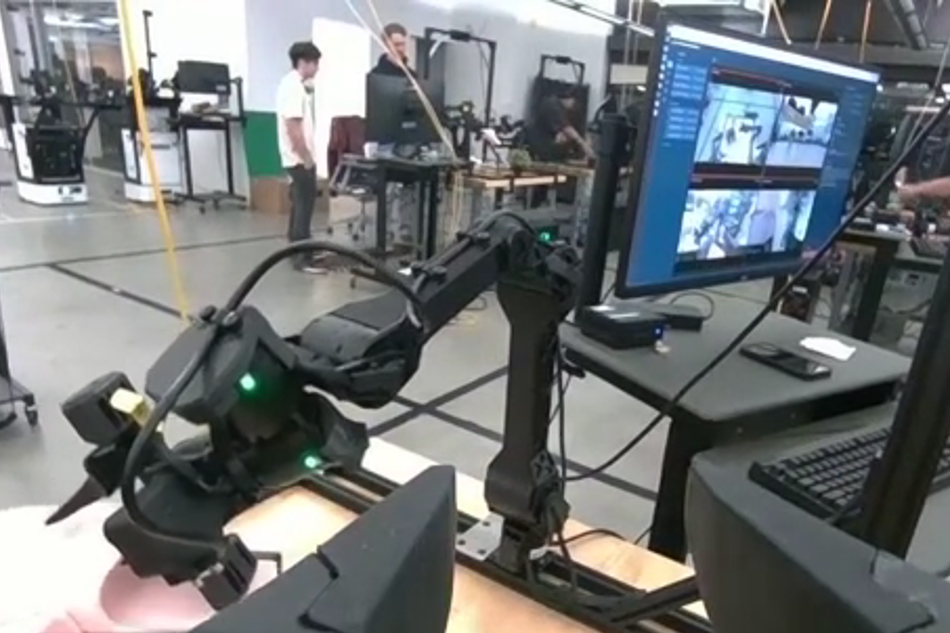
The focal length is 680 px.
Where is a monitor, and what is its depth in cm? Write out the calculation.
Pixel: (751, 128)
Endpoints: (725, 281), (770, 44)
Size in the image = sqrt((770 - 725)^2 + (281 - 44)^2) = 241 px
Physical size: about 39.0 cm
Distance = focal length * physical size / size in the image = 680 * 39.0 / 241 = 110.0 cm
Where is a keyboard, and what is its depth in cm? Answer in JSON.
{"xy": [816, 478], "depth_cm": 92.5}
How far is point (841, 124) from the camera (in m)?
1.29
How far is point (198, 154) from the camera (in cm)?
599.4
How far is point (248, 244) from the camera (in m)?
5.34
